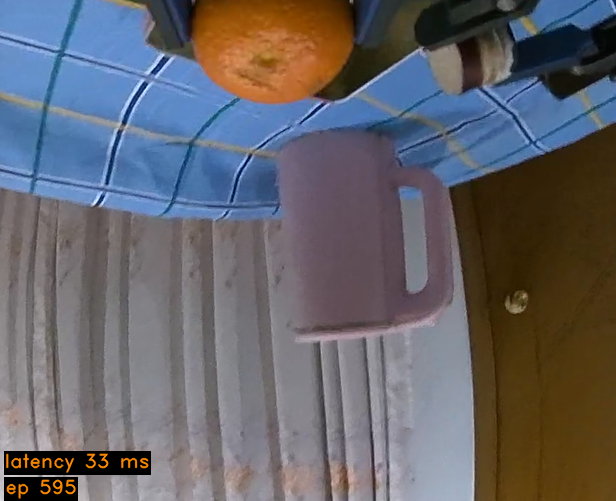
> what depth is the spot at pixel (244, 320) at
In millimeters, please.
1135 mm.
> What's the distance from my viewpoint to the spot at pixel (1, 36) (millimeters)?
226 mm.
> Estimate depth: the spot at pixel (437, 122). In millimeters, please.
429 mm.
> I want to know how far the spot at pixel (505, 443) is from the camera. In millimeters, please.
972 mm.
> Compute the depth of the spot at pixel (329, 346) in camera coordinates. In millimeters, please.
1044 mm.
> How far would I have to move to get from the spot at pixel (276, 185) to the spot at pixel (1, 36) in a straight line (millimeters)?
367 mm.
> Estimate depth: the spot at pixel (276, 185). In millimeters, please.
536 mm.
